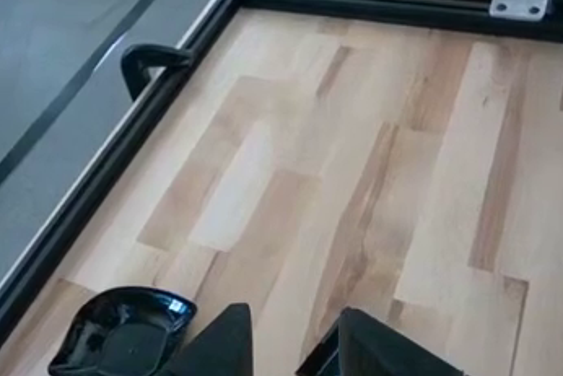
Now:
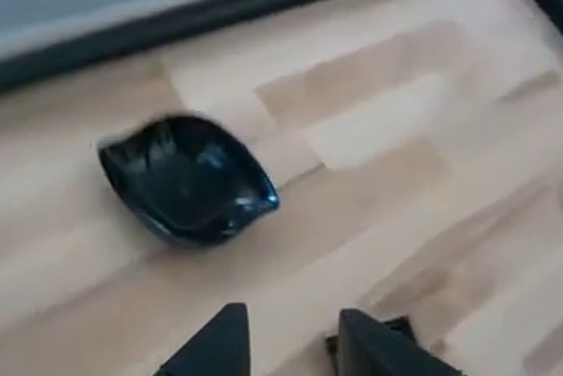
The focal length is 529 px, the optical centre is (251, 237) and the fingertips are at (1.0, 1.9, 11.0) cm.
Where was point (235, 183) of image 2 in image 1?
[151, 320]
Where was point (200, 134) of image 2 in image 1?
[106, 304]
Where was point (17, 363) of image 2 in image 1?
out of view
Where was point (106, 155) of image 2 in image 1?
[54, 371]
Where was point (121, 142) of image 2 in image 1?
[57, 353]
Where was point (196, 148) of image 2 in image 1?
[115, 316]
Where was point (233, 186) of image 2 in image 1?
[155, 321]
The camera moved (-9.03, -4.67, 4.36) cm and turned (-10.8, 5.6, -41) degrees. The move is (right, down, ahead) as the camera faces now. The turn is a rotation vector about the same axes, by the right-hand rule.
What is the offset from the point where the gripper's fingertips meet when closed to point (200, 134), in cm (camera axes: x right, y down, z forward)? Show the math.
Same point in image 1: (106, 304)
Lens distortion: small
Corrected for the turn = (106, 304) rotated by (10.8, -5.6, 41) degrees = (77, 78)
Parallax in x = 77 - 200 = -123 px
Pixels from centre = 77 - 251 = -174 px
Depth = (focal length × move right - pixels from centre × move ahead) / parallax = (529 × (-9.03) - (-174) × 4.36) / (-123) = (-4776.87 - (-758.64)) / (-123) = -4018.23 / (-123) = 32.7 cm
Right of the camera = (x - centre x) × depth / focal length = (200 - 251) × 32.7 / 529 = -3.2 cm
Down from the camera = (y - centre y) × depth / focal length = (134 - 237) × 32.7 / 529 = -6.4 cm
From the fingertips = (right, down, depth) - fingertips = (-3.2, -6.4, 32.7) - (1.0, 1.9, 11.0) = (-4.2, -8.3, 21.7) cm
Between the fingers? no
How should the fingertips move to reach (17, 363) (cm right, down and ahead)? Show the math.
Same point in image 1: out of view, so can't triangulate
Estimated depth ≈ 27.8 cm
Right of the camera = (x - centre x) × depth / focal length = (17 - 251) × 27.8 / 529 = -12.3 cm
Down from the camera = (y - centre y) × depth / focal length = (363 - 237) × 27.8 / 529 = 6.6 cm
From the fingertips = (right, down, depth) - fingertips = (-12.3, 6.6, 27.8) - (1.0, 1.9, 11.0) = (-13.3, 4.7, 16.8) cm
Between the fingers? no
